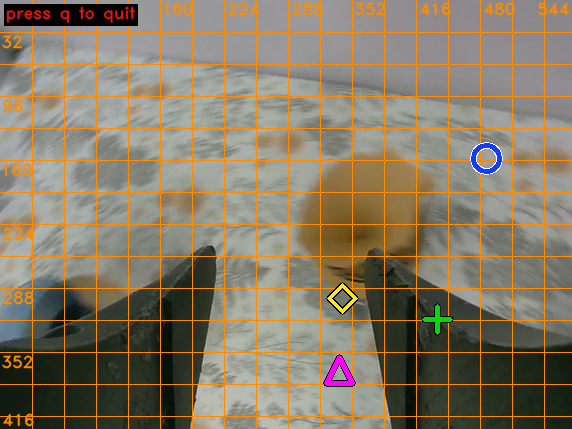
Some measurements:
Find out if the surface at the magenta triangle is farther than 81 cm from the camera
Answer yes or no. No
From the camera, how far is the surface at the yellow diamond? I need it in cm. 49.6 cm
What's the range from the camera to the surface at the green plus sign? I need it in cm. 8.0 cm
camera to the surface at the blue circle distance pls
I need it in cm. 51.9 cm
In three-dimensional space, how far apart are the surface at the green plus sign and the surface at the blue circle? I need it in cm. 51.0 cm
